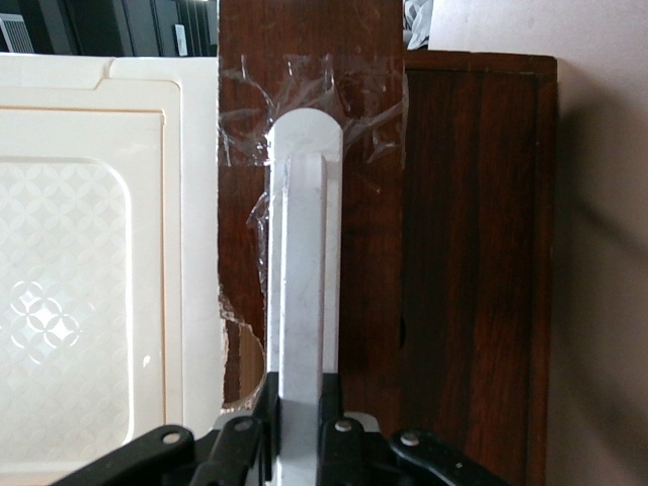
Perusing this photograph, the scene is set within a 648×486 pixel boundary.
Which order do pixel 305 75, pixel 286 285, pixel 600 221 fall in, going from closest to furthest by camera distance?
pixel 286 285 → pixel 305 75 → pixel 600 221

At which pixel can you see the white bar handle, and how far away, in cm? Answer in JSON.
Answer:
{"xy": [302, 263], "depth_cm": 13.7}

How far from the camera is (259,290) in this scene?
0.171 metres

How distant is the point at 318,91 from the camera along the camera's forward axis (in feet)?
0.541

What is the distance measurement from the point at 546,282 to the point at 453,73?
0.470 feet

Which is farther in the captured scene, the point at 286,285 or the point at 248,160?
the point at 248,160

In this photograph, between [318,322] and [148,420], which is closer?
[318,322]

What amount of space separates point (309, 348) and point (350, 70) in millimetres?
114

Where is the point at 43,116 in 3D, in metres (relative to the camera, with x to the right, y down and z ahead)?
(-0.182, -0.085, 0.250)

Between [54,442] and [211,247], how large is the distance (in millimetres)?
171

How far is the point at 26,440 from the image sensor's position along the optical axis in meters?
0.264

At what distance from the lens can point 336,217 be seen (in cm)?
15.0

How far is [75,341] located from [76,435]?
0.211ft

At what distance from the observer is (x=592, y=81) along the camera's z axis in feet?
0.679

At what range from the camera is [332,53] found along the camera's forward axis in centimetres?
16.4

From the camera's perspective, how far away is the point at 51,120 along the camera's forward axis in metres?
0.251

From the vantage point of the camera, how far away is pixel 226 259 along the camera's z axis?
0.560 feet

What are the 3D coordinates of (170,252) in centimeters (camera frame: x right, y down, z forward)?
(-10.2, 0.3, 25.6)
